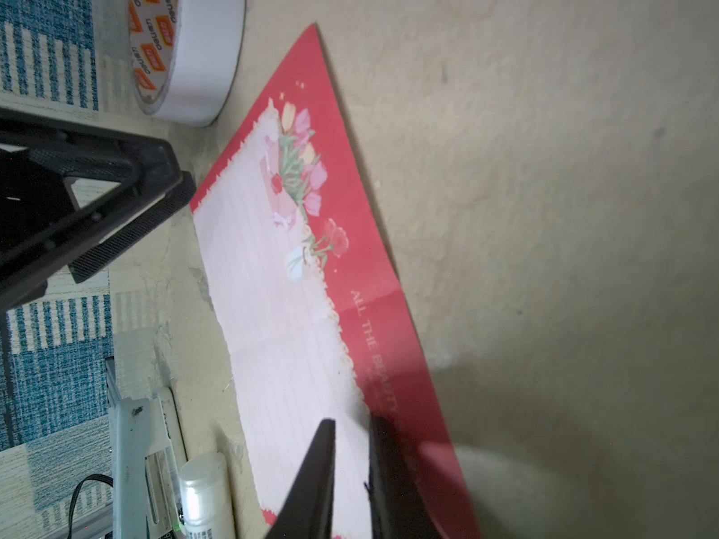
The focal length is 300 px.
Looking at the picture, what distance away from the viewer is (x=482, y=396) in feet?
0.25

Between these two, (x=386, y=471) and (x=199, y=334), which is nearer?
(x=386, y=471)

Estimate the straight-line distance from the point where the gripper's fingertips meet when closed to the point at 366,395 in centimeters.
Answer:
1.3

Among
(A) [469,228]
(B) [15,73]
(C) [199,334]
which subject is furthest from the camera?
(B) [15,73]

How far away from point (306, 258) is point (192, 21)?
0.10 meters

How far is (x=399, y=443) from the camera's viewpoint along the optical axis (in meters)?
0.09

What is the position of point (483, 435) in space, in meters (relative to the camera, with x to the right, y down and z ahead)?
(0.030, 0.038, 0.076)

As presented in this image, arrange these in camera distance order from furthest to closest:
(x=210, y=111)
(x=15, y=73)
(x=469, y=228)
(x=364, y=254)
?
(x=15, y=73) > (x=210, y=111) > (x=364, y=254) > (x=469, y=228)

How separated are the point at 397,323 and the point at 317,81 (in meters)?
0.08

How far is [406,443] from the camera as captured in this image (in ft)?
0.30

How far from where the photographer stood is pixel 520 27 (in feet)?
0.20

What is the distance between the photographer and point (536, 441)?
0.223 feet

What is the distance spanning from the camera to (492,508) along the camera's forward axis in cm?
7.6

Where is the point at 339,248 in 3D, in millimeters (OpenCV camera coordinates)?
(-7, -7, 102)

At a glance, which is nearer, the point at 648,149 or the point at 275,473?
the point at 648,149

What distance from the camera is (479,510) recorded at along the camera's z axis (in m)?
0.08

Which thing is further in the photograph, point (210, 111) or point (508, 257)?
point (210, 111)

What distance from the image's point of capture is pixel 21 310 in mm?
410

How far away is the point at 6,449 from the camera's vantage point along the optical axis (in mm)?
438

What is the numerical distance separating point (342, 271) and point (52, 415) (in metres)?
0.64

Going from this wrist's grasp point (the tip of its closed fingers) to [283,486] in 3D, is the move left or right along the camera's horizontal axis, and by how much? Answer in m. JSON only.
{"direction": "left", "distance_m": 0.033}

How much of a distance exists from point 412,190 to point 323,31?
0.06m

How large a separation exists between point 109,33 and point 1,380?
461mm

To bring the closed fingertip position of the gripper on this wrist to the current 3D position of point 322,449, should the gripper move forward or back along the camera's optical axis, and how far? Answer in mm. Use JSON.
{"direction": "back", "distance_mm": 17}

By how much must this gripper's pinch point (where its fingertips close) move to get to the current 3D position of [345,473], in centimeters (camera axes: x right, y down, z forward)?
(-0.2, 2.1, 1.7)

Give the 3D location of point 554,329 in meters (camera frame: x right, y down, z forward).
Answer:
(0.040, 0.011, 0.063)

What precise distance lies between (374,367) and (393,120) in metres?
0.07
